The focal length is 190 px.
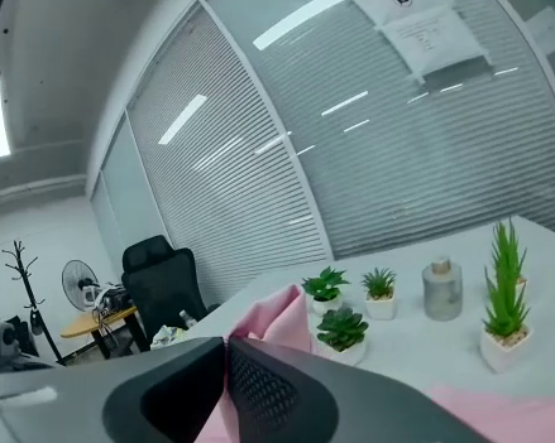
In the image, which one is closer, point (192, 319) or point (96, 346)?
point (192, 319)

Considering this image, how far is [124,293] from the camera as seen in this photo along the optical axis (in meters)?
1.056

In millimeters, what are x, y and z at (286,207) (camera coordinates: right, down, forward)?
(39, -61, 854)

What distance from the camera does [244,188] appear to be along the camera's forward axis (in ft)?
3.040

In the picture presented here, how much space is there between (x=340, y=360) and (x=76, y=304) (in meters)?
3.144

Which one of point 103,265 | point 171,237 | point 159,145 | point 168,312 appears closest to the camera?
point 168,312

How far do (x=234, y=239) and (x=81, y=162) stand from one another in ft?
10.673

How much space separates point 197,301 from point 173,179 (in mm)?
828

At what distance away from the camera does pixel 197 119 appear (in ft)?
3.139

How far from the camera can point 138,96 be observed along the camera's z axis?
46.16 inches

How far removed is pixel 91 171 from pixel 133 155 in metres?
1.544

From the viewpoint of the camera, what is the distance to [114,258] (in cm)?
213.3

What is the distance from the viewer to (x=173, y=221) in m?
1.239

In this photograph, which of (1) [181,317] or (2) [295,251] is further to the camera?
(1) [181,317]

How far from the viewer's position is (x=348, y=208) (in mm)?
747

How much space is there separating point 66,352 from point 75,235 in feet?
6.344

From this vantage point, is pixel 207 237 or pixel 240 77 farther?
pixel 207 237

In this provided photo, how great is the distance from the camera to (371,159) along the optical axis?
2.226ft

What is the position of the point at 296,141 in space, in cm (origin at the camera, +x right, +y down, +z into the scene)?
(8.4, -32.3, 77.9)

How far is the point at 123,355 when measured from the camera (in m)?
0.601

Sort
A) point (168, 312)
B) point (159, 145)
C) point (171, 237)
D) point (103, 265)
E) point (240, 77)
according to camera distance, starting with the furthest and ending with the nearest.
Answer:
1. point (103, 265)
2. point (171, 237)
3. point (159, 145)
4. point (168, 312)
5. point (240, 77)

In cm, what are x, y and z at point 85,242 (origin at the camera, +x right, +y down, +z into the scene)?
(-303.1, 26.6, 206.9)

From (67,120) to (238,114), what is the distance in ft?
9.138
